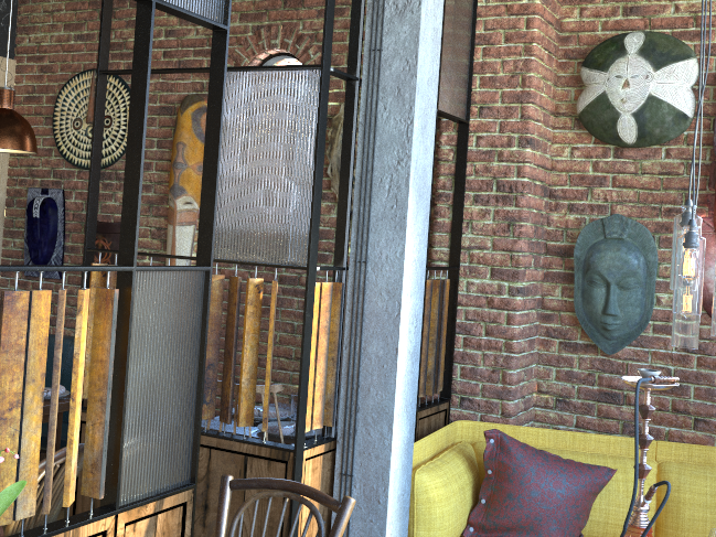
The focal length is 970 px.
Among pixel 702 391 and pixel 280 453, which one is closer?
pixel 280 453

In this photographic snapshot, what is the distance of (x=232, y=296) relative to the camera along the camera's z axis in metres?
3.31

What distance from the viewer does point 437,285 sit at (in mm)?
4232

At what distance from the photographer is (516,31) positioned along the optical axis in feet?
14.2

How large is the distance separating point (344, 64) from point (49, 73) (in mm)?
2094

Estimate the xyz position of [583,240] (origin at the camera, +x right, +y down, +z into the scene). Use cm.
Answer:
(102, -13, 448)

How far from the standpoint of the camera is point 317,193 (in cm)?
317

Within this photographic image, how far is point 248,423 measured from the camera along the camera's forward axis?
3.30 meters

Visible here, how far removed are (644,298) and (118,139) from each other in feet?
10.3

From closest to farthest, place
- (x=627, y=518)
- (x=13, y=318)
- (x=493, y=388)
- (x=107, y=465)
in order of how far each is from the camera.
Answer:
(x=13, y=318) → (x=107, y=465) → (x=627, y=518) → (x=493, y=388)

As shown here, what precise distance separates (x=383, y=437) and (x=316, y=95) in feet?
3.85

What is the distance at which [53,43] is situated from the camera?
6.01 metres

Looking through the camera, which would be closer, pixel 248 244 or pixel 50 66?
pixel 248 244

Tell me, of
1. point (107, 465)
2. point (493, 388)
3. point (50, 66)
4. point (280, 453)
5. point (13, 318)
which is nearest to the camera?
point (13, 318)

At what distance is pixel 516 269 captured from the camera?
4327mm

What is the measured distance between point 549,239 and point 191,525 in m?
2.51

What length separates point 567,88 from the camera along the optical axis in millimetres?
4592

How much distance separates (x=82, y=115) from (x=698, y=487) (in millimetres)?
3989

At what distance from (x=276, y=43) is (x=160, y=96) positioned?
0.82 meters

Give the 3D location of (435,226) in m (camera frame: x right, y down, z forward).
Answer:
(0.35, -0.19, 4.49)

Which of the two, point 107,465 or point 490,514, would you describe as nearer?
point 107,465

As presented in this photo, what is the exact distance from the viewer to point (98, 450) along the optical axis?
232 cm

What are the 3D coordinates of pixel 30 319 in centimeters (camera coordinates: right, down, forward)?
(-71, 11, 209)
